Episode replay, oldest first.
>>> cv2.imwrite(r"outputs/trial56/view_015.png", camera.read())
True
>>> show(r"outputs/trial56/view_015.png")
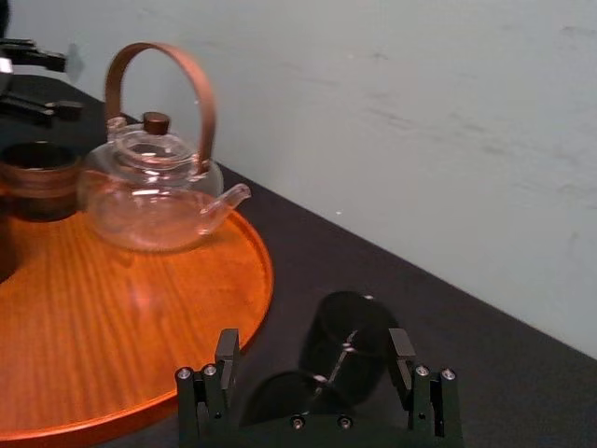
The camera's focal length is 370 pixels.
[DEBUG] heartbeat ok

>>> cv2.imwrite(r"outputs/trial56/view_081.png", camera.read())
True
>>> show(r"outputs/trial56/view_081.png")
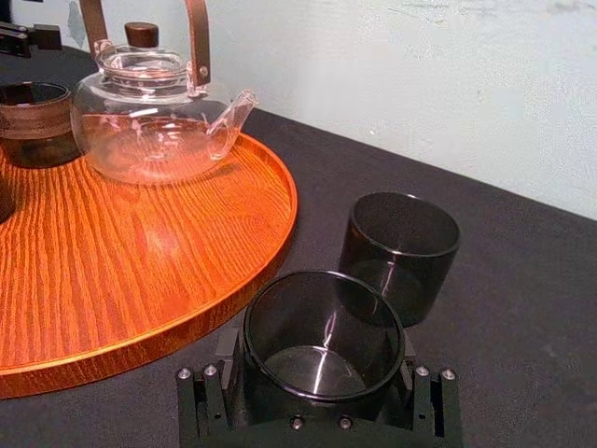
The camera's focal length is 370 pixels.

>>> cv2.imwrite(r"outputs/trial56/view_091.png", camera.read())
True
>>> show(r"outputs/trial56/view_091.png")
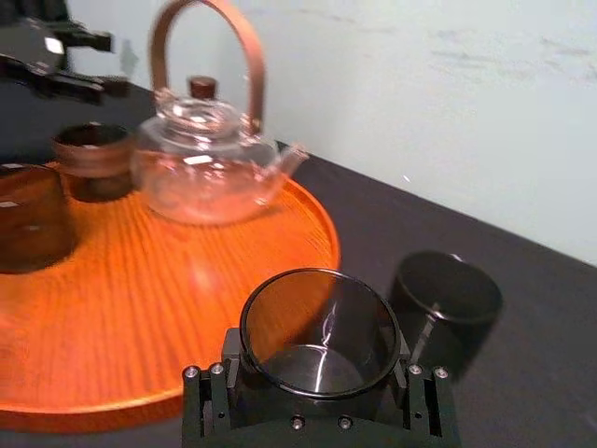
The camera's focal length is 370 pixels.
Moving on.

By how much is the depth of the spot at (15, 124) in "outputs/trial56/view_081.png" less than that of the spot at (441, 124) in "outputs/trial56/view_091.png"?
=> 11.3 centimetres
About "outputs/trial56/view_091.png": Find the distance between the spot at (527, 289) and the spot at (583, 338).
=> About 5.6 centimetres
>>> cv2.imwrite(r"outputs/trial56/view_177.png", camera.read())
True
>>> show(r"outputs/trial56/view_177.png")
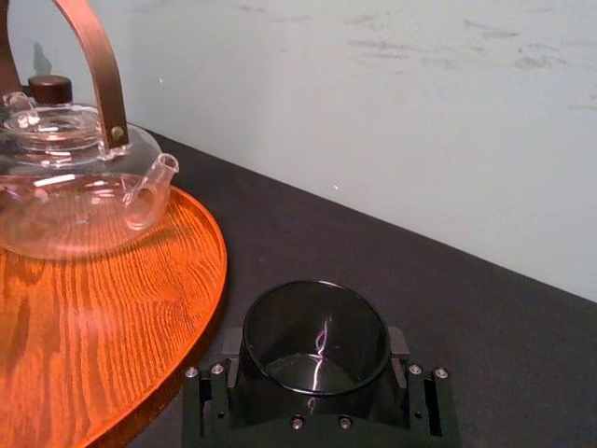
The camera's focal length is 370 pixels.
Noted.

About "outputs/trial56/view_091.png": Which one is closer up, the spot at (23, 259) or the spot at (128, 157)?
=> The spot at (23, 259)
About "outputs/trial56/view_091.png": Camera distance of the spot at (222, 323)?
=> About 25.4 centimetres
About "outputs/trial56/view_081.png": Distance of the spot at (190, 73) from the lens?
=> About 29.9 centimetres
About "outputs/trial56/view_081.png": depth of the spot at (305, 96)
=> About 48.9 centimetres
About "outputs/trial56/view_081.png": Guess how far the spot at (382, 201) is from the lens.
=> About 24.3 centimetres
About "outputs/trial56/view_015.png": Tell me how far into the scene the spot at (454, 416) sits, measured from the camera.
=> About 13.8 centimetres
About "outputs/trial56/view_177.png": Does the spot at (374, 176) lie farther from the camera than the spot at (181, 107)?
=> No
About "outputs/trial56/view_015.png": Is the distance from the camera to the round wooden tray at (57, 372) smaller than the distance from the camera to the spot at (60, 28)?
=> Yes
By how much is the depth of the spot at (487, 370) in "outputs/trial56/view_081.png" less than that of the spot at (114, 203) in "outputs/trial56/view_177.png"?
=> 6.3 centimetres
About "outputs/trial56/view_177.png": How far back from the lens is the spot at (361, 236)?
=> About 35.8 centimetres
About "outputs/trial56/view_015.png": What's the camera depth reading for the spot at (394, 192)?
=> About 47.7 centimetres
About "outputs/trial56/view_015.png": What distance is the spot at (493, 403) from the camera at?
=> About 31.3 centimetres
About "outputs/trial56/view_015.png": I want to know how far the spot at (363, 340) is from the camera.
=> About 31.5 centimetres
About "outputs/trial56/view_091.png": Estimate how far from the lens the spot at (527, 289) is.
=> About 32.4 centimetres
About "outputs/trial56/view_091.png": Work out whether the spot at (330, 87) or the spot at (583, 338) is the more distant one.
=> The spot at (330, 87)
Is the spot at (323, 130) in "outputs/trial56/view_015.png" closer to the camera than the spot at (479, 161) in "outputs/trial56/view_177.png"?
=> No
